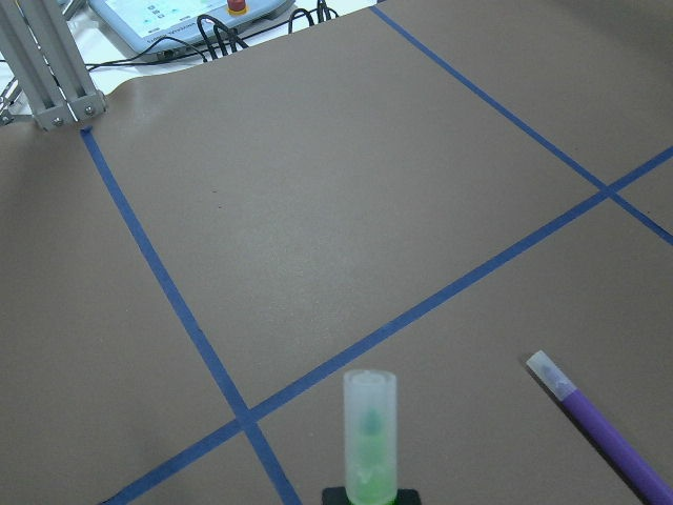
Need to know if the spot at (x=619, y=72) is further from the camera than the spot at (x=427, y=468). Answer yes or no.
yes
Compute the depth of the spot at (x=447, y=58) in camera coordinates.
0.591 m
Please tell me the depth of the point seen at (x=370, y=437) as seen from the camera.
0.148 m
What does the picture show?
It shows a grayish-brown surface with blue lines, a translucent greenish cylinder near the gripper, a purple stick, and some equipment with cables at the top.
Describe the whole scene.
A grayish-brown surface is marked with crossing blue lines. A translucent, greenish cylindrical object is at the bottom center by dark gripper parts, and a purple stick with a pale tip lies at the lower right. At the top left are a metal frame piece, black cables and a light-colored device with a red button.
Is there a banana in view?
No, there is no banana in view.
